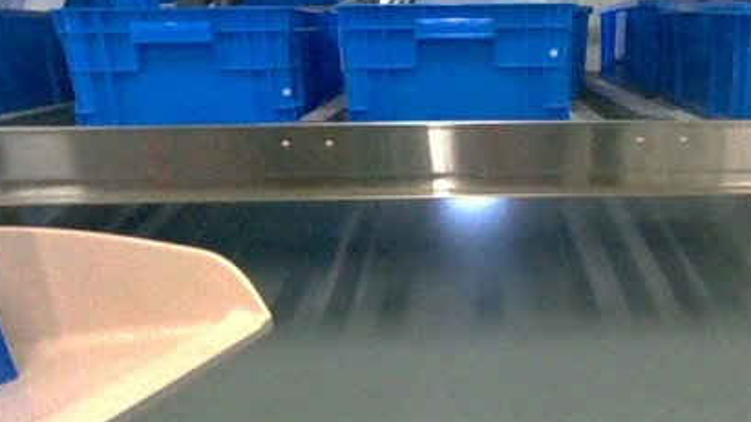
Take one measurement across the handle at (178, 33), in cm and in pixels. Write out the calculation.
Physical span ≈ 10.7 cm
Endpoints: (130, 33), (211, 33)
Span in the image = 211 - 130 = 81 px
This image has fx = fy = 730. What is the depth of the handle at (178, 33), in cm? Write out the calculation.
Depth = focal length · physical span / span in the image = 730 · 10.7 / 81 = 96.4 cm
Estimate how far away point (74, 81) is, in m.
1.012
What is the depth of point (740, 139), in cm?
99.3
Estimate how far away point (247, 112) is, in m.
1.051
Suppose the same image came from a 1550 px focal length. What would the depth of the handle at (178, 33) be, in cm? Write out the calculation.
Depth = focal length · physical span / span in the image = 1550 · 10.7 / 81 = 204.8 cm
